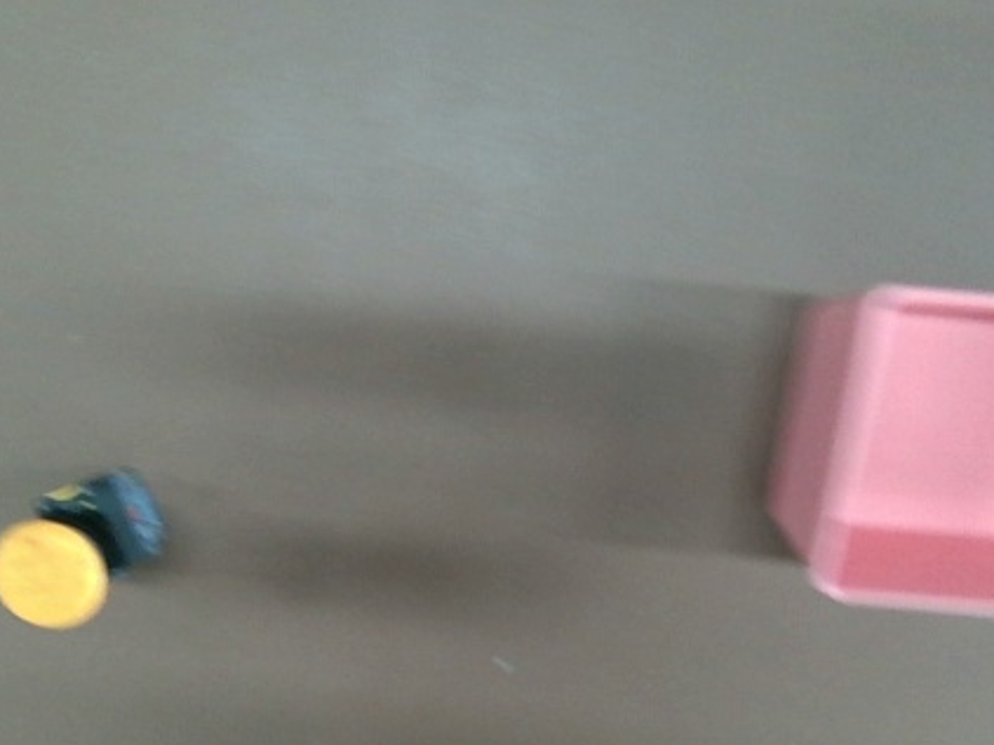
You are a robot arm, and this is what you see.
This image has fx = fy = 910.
Before I do anything, I need to know how wide the yellow button near <48, 572> is. [centimeters] Roughly is fine. Format: JSON
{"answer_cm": 4}
what depth is the yellow button near <48, 572> at
[centimeters] Roughly is fine. Format: JSON
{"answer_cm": 31}
